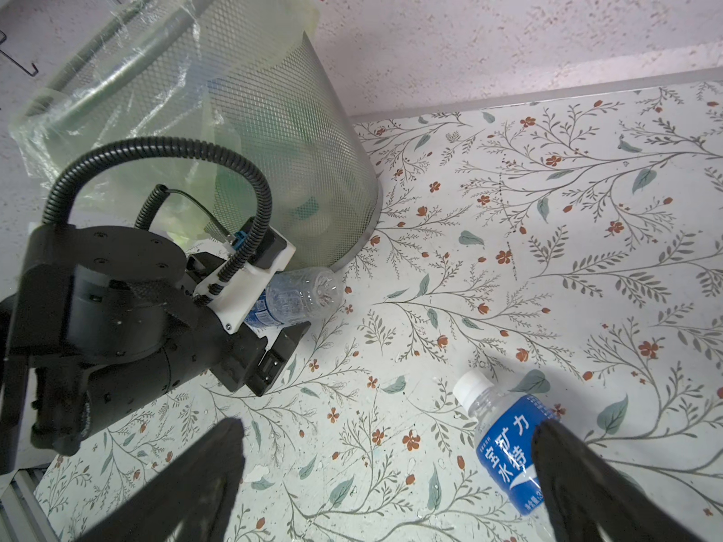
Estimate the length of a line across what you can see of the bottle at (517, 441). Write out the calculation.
Actual size ≈ 6.1 cm
Endpoints: (485, 467), (554, 414)
Size in the image = sqrt((554 - 485)^2 + (467 - 414)^2) = 87 px
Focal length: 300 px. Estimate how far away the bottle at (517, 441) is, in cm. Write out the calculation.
Distance = focal length * actual size / size in the image = 300 * 6.1 / 87 = 21.0 cm
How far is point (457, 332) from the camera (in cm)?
32.3
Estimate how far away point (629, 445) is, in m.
0.231
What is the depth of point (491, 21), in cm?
41.1
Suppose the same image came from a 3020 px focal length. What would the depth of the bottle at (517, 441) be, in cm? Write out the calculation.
Distance = focal length * actual size / size in the image = 3020 * 6.1 / 87 = 211.7 cm
